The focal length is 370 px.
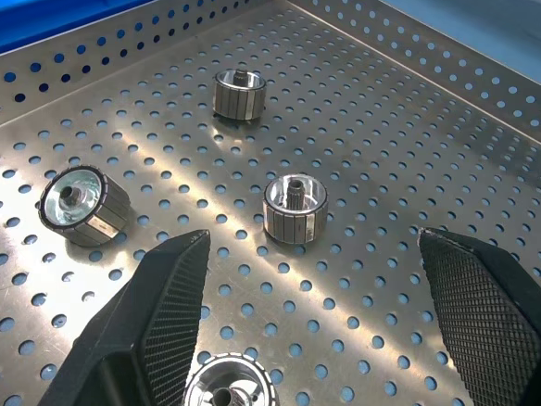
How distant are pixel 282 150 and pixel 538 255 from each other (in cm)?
20.2

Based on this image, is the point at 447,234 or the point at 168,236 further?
the point at 168,236

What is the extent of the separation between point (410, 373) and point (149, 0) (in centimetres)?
33.8

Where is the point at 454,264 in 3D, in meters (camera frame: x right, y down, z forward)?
(0.043, 0.014, 0.085)

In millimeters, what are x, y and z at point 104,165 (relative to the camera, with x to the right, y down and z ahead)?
(-109, -25, 240)

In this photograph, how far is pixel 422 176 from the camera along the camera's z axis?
0.955 feet

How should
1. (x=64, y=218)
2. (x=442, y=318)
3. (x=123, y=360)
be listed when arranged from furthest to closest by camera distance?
(x=64, y=218) → (x=442, y=318) → (x=123, y=360)

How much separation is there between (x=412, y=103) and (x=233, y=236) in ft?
0.757

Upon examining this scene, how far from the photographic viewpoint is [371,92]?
346 millimetres

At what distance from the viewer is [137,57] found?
0.302 metres

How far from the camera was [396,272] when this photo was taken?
22.9cm

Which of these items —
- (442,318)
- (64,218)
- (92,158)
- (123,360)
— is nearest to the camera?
(123,360)

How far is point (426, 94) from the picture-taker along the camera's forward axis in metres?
0.360

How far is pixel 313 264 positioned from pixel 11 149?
20.6 cm

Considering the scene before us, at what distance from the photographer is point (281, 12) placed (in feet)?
1.298

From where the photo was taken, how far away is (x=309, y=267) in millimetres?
221

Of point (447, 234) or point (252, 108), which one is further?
point (252, 108)

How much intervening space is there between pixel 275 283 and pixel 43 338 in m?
0.119

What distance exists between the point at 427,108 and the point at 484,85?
60mm

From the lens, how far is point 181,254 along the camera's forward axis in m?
0.082

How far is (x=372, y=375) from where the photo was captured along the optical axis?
0.623 feet

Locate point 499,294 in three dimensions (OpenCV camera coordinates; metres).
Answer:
(0.043, 0.017, 0.068)

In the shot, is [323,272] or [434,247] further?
[323,272]
